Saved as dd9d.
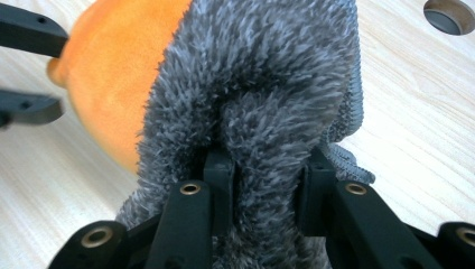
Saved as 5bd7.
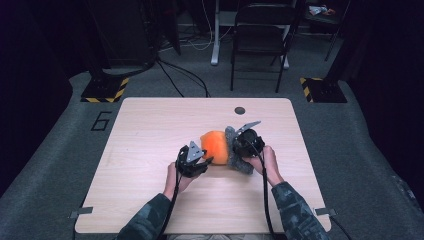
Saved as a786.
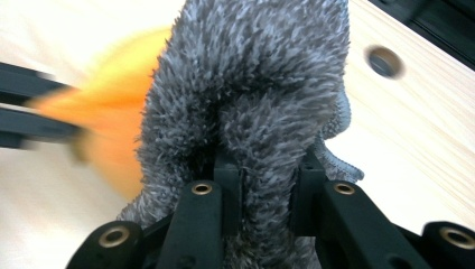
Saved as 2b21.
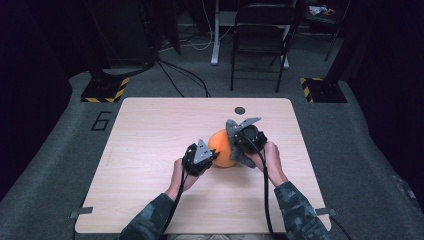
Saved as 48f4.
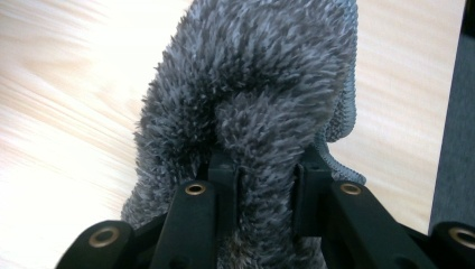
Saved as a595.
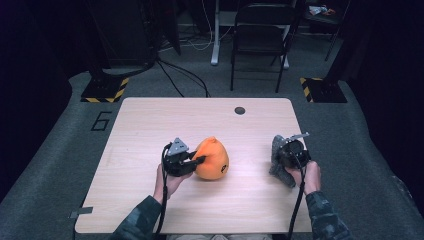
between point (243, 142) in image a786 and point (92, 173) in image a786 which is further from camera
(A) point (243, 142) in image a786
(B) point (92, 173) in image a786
B
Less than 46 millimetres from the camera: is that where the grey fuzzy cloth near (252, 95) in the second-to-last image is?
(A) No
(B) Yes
A
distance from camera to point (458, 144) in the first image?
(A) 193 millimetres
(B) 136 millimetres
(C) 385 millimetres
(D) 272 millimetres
A
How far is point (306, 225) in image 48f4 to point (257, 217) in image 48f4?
16 millimetres
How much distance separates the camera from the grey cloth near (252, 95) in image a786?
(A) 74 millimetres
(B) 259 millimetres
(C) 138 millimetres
A
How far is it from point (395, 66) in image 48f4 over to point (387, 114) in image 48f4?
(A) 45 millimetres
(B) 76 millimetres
A
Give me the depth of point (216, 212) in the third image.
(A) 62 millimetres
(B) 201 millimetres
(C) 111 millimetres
A
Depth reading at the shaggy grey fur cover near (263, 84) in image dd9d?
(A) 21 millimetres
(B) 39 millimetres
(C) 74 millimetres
C
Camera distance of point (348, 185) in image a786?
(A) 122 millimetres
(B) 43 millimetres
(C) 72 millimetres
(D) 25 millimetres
C
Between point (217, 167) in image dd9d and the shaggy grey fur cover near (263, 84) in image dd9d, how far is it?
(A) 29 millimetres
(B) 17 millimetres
A
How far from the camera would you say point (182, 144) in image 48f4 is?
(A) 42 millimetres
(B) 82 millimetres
B
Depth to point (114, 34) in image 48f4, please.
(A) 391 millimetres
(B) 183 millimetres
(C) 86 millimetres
B
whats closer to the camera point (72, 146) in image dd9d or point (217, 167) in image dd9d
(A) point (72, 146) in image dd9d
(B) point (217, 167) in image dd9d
B
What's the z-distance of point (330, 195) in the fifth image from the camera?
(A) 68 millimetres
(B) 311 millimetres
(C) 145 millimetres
A
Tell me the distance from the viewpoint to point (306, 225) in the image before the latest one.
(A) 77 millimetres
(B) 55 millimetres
A
